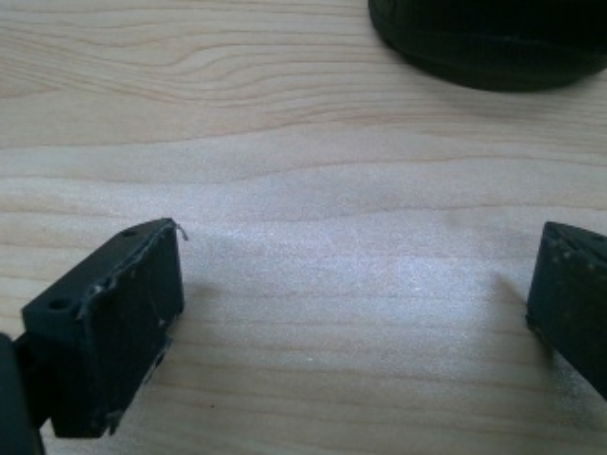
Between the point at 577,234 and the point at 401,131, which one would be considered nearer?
the point at 577,234

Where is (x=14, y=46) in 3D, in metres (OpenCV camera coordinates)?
(-0.099, -0.062, 0.144)

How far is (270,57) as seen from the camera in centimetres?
13.9

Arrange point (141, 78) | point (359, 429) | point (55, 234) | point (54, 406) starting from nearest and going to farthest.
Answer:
point (54, 406), point (359, 429), point (55, 234), point (141, 78)

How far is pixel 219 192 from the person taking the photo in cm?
11.7

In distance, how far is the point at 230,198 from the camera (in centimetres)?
11.6

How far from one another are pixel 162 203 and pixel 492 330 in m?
0.092

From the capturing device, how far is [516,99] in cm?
12.9

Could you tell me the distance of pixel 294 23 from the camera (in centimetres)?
14.6

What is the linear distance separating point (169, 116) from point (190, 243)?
1.74 inches

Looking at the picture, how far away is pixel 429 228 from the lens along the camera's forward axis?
0.110 metres

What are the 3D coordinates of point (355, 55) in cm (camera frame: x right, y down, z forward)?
(1.8, -5.8, 13.9)

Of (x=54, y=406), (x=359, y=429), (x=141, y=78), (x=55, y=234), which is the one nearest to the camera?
(x=54, y=406)

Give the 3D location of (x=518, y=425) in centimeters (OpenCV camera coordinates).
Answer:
(4.8, 4.4, 8.9)

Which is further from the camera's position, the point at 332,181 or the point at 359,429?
the point at 332,181

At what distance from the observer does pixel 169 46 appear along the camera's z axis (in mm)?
142

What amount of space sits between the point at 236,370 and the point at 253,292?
19 millimetres

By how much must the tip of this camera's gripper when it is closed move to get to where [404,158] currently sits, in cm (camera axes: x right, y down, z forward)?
(1.6, -2.7, 0.8)

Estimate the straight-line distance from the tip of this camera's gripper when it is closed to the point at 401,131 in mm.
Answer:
41

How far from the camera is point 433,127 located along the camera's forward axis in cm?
12.5

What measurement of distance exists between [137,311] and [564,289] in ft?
0.260

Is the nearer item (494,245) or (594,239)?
(594,239)

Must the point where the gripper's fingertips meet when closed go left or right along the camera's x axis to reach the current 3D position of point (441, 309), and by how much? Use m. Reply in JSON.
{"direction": "right", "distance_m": 0.020}

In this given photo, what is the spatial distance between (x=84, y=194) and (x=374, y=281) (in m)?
0.083

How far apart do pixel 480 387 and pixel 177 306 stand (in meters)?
0.072

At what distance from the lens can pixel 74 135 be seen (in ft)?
0.415

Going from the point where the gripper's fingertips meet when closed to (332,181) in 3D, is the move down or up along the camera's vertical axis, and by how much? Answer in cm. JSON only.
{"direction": "up", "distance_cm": 2.0}
